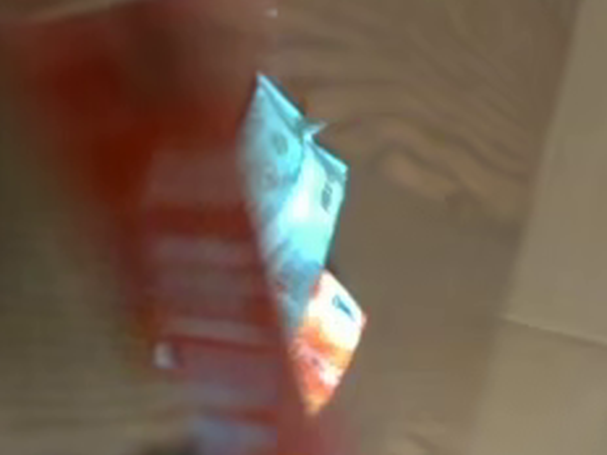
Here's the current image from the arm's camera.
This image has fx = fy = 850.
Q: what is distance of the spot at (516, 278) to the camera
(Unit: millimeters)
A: Roughly 720 mm
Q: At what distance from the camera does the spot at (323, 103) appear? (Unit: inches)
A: Roughly 17.3 in
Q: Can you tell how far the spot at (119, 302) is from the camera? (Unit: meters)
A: Roughly 0.358 m
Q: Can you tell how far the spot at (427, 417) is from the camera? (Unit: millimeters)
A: Roughly 652 mm
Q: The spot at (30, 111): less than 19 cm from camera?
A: No
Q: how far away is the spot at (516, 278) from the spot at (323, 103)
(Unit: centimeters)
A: Roughly 34.8 cm
